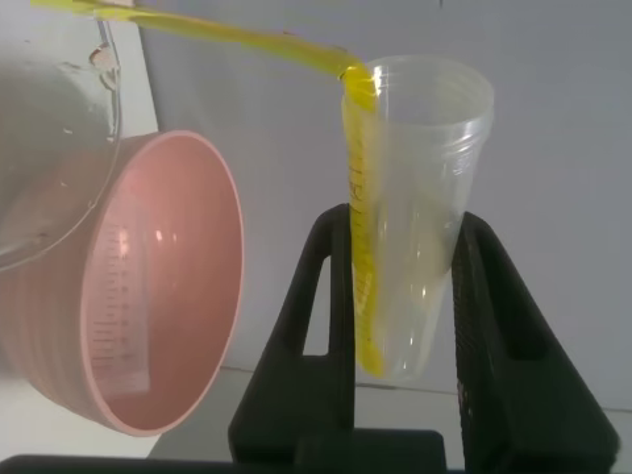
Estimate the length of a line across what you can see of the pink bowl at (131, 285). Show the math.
Real span ≈ 14.2 cm
Opposite edges: (43, 394), (236, 194)
Span in pixels = √((236 − 43)² + (394 − 194)²) = 278 px
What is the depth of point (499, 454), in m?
0.069
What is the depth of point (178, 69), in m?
0.285
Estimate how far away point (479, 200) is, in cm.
31.0
